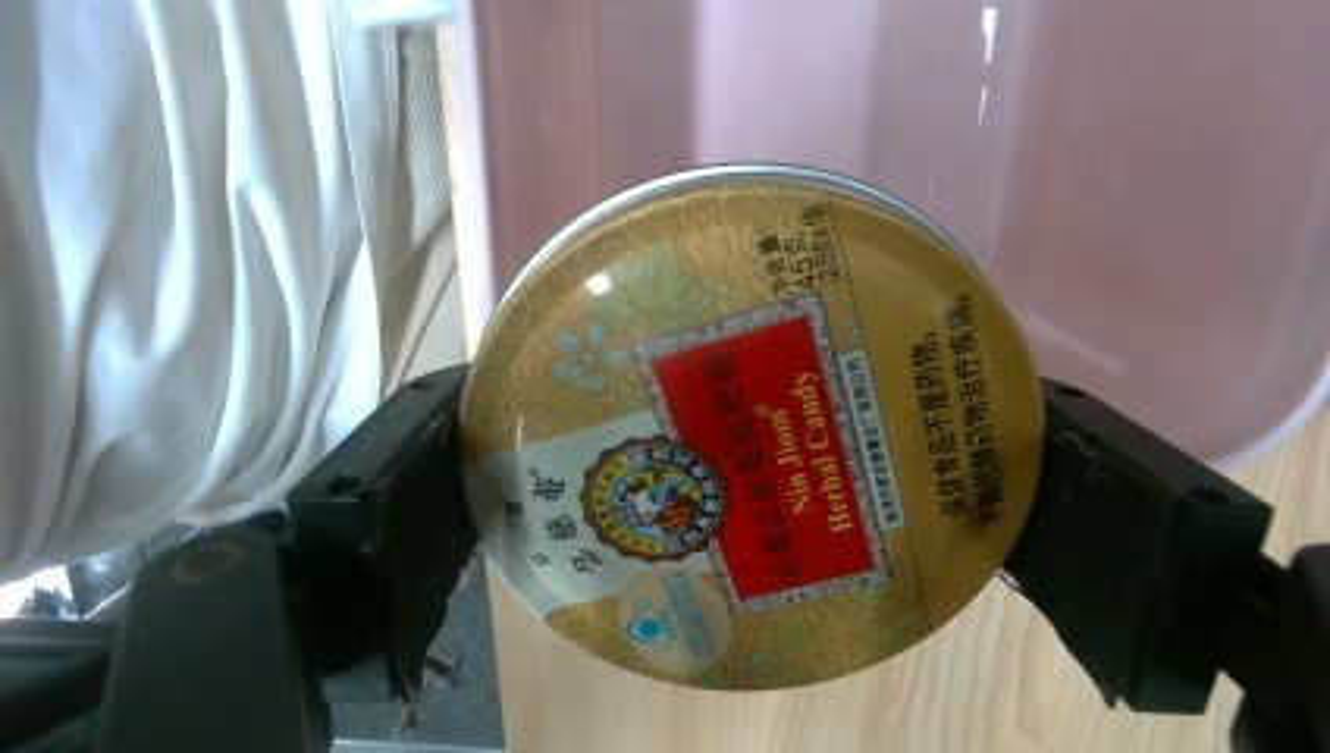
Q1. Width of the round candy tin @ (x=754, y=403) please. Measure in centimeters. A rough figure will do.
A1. Roughly 7 cm.

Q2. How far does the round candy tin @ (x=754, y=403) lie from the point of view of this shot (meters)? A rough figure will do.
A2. Roughly 0.08 m.

